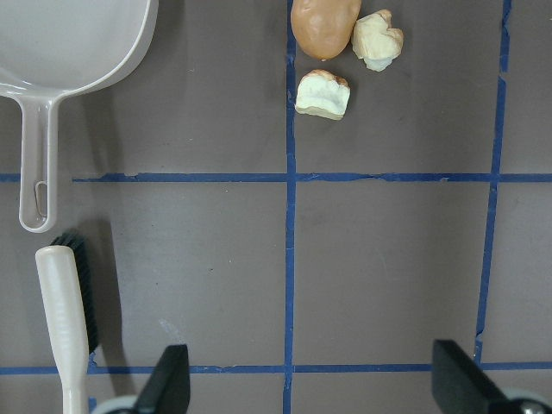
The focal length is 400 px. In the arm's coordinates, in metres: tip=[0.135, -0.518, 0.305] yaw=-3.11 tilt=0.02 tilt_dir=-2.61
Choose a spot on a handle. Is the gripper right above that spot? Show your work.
Handle: at (39, 142)
Going straight down, the gripper lands at: (283, 229)
Offset right in the image ≈ -0.235 m
Offset up in the image ≈ 0.102 m
Image right, in the arm's axes = (cos(yaw), sin(yaw)) = (cos(-3.11), sin(-3.11)) = (-1.000, -0.032)
Image up, in the arm's axes = (-sin(yaw), cos(yaw)) = (0.032, -1.000)
Move = offset right · image right + offset up · image up = -0.235 · (-1.000, -0.032) + 0.102 · (0.032, -1.000) = (0.238, -0.094) m
New position = tip + move = (0.135, -0.518) + (0.238, -0.094) = (0.373, -0.612) m
Length of the move = √(0.238² + (-0.094)²) = 0.256 m
Lined up (within 0.02 m)? 0.256 ≥ 0.02, so no
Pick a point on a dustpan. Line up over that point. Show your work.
Dustpan: at (64, 47)
Going straight down, the gripper lands at: (283, 229)
Offset right in the image ≈ -0.234 m
Offset up in the image ≈ 0.207 m
Image right, in the arm's axes = (cos(yaw), sin(yaw)) = (cos(-3.11), sin(-3.11)) = (-1.000, -0.032)
Image up, in the arm's axes = (-sin(yaw), cos(yaw)) = (0.032, -1.000)
Move = offset right · image right + offset up · image up = -0.234 · (-1.000, -0.032) + 0.207 · (0.032, -1.000) = (0.241, -0.200) m
New position = tip + move = (0.135, -0.518) + (0.241, -0.200) = (0.376, -0.718) m
Length of the move = √(0.241² + (-0.200)²) = 0.313 m
Lined up to begin with (within 0.02 m)? 0.313 ≥ 0.02, so no
